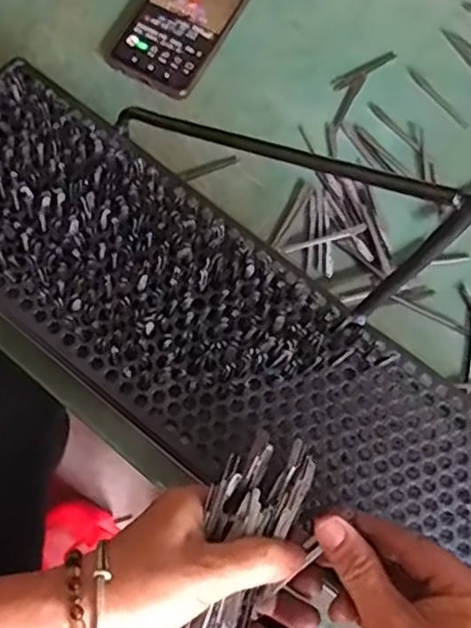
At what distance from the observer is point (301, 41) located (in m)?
0.566

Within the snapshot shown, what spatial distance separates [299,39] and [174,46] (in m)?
0.108

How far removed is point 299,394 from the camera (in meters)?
0.410

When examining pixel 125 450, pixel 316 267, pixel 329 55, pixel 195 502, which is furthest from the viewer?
pixel 329 55

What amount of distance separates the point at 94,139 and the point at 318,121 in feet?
0.676

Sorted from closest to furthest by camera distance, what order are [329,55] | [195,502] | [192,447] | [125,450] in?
[195,502], [192,447], [125,450], [329,55]

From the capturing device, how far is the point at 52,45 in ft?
1.767

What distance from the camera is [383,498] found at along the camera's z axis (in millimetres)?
493

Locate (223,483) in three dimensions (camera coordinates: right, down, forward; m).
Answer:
(-0.006, 0.087, 0.334)

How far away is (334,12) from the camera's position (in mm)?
576

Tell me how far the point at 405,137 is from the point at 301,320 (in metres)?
0.229

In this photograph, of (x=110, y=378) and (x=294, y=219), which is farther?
(x=294, y=219)

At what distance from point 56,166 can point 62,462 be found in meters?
0.729

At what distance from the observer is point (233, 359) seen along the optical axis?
1.324 ft

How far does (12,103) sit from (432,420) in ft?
1.256

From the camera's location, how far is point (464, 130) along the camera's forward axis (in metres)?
0.564

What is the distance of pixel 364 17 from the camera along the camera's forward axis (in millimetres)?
580

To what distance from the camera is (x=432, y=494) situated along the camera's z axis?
0.493 metres

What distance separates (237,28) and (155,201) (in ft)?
0.756

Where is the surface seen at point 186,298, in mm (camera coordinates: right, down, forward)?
(-31, -10, 408)

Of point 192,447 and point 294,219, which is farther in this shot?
point 294,219

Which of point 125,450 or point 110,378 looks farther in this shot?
point 125,450

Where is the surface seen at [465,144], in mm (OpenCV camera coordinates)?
(191, -142, 559)
